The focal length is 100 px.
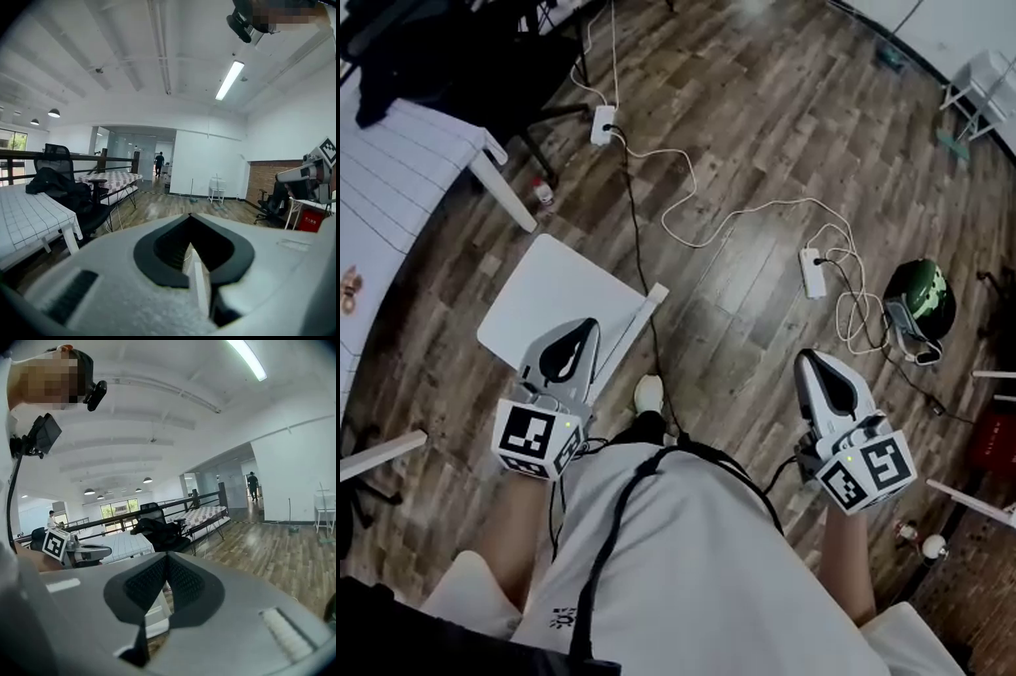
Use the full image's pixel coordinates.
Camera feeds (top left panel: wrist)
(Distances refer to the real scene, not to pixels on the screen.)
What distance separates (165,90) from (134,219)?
3879mm

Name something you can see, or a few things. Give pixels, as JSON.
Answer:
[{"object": "table", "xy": [13, 216]}]

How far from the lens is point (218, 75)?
1.801 meters

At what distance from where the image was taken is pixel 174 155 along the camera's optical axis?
10.326 ft

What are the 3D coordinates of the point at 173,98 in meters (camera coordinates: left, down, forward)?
(-0.116, -2.433, 3.098)

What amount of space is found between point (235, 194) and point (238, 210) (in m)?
0.948

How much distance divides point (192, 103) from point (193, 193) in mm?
3115

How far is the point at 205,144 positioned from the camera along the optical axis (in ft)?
9.884

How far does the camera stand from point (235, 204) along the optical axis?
2520mm

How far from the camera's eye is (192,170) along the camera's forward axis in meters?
3.090

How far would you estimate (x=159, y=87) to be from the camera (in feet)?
9.733

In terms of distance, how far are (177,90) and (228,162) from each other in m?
3.033

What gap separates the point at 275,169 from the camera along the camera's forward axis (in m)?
1.612

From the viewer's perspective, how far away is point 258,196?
2.155 m

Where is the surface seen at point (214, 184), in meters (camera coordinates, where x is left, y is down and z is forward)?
(-1.365, 0.511, 2.736)

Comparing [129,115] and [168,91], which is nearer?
[168,91]

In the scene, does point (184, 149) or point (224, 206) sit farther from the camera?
point (184, 149)
